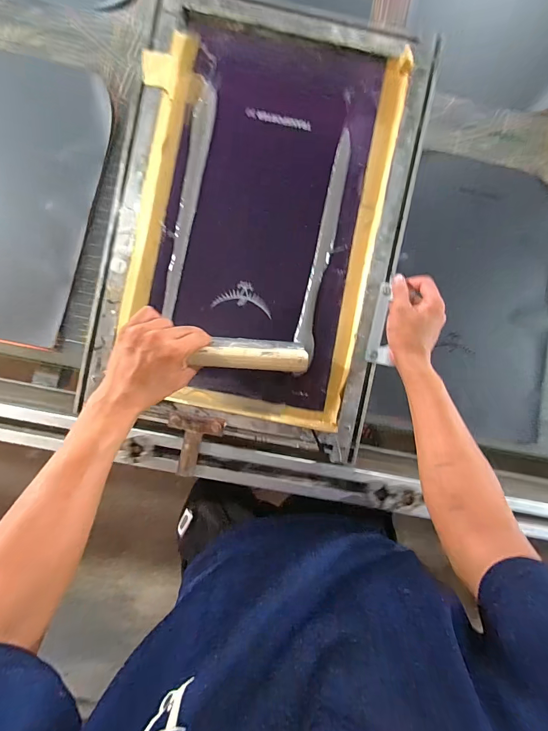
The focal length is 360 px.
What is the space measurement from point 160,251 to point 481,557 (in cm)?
56.7

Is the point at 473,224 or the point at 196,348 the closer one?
the point at 196,348

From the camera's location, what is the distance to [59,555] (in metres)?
0.340

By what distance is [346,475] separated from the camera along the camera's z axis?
21.68 inches

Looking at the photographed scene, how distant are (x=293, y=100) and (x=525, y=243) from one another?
0.446m

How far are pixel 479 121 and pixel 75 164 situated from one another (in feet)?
2.289

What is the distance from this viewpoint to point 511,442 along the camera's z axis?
594 millimetres

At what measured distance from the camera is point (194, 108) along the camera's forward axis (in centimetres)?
54.7

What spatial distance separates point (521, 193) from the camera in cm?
61.9

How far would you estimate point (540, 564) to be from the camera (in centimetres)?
29.8

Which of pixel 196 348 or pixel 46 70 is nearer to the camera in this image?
pixel 196 348

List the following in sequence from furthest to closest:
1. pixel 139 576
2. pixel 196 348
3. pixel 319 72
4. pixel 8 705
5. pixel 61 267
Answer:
pixel 139 576 > pixel 61 267 > pixel 319 72 > pixel 196 348 > pixel 8 705

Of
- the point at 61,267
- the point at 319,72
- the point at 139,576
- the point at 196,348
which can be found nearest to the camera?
the point at 196,348

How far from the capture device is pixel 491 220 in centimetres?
61.8

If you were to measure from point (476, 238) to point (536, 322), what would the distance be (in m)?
0.177

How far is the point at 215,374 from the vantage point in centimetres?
58.4

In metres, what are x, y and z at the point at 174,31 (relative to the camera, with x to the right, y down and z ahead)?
(-0.143, -0.487, 0.527)

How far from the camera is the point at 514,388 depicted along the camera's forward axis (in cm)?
59.2

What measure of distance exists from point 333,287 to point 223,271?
173 millimetres

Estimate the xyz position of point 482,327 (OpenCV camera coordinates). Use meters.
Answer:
(0.369, -0.069, 0.616)

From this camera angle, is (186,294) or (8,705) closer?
(8,705)

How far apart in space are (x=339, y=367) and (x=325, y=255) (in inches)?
6.90

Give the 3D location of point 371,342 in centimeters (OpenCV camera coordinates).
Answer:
(14.8, -3.6, 53.7)
